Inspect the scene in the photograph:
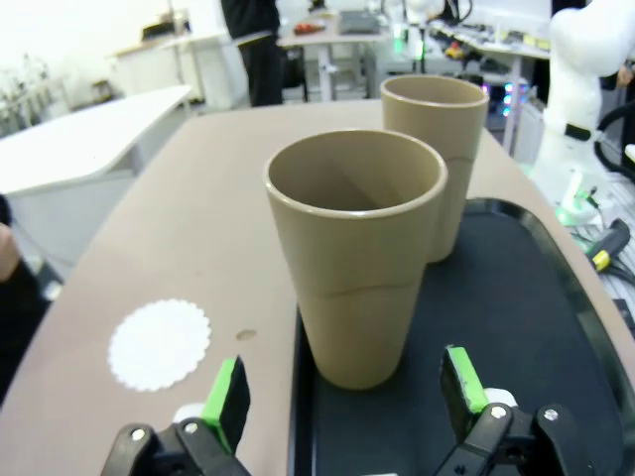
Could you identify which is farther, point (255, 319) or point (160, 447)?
point (255, 319)

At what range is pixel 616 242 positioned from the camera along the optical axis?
471 mm

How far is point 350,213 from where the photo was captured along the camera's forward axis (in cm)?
13.5

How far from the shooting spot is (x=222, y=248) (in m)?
0.381

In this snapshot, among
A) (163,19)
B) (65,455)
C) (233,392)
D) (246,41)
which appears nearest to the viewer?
(233,392)

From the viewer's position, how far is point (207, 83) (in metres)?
3.414

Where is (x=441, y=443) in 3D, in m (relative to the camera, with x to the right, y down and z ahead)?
(0.082, 0.132, 0.205)

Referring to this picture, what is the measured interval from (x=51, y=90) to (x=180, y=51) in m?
2.922

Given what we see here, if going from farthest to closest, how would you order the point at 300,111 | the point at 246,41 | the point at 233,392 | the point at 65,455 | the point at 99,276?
the point at 246,41
the point at 300,111
the point at 99,276
the point at 65,455
the point at 233,392

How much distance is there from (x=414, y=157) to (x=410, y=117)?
0.073 metres

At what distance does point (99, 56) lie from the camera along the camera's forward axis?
4150mm

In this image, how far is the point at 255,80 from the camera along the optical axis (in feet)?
7.424

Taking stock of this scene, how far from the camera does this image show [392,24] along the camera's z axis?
232.0 centimetres

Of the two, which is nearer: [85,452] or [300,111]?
[85,452]

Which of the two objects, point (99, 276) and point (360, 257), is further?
point (99, 276)

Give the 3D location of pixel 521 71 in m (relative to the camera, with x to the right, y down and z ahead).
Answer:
(1.266, -1.065, 1.812)

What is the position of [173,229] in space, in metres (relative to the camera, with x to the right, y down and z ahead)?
(-0.175, -0.017, 0.417)

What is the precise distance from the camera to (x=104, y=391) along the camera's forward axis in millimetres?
250

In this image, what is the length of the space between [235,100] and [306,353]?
378.3cm

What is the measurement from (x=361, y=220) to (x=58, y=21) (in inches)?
246.19

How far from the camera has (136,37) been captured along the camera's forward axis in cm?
393.6

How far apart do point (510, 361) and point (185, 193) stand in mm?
443

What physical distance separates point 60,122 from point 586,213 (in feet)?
5.198
